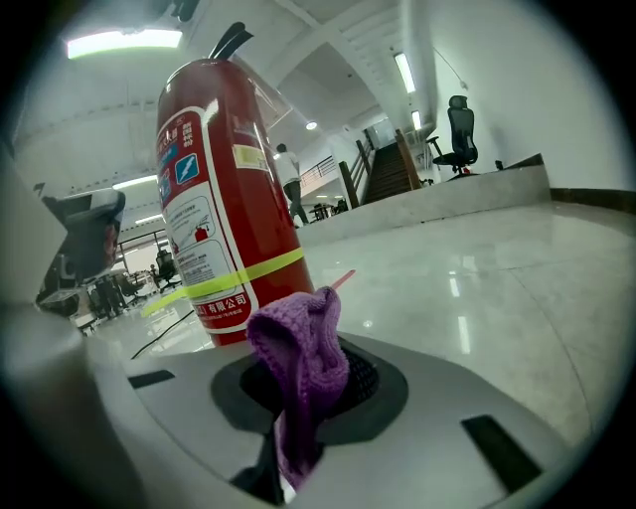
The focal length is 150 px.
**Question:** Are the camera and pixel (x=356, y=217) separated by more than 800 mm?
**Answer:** Yep

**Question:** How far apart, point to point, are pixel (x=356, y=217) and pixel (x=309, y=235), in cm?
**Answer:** 71.7 cm

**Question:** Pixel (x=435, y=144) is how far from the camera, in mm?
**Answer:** 1393 mm

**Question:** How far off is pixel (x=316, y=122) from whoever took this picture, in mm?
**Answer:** 5660 mm

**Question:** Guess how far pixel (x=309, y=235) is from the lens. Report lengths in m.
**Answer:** 1.996 m

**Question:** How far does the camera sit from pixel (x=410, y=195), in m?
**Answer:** 1.097 m

